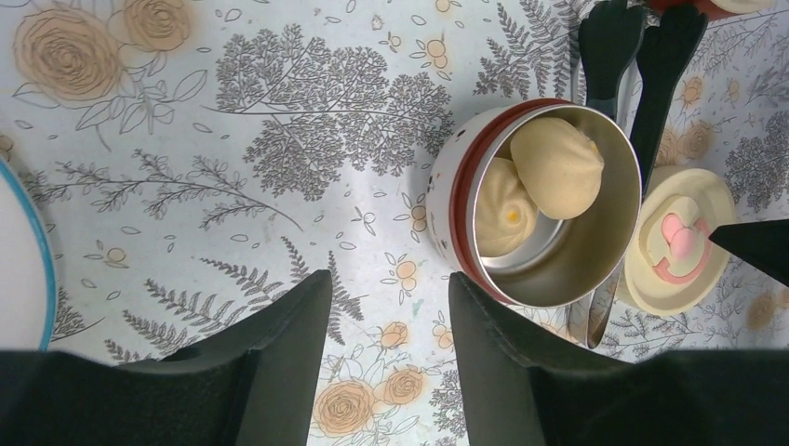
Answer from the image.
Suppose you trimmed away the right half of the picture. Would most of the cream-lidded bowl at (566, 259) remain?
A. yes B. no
B. no
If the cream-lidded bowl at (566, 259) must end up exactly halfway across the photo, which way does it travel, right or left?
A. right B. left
B. left
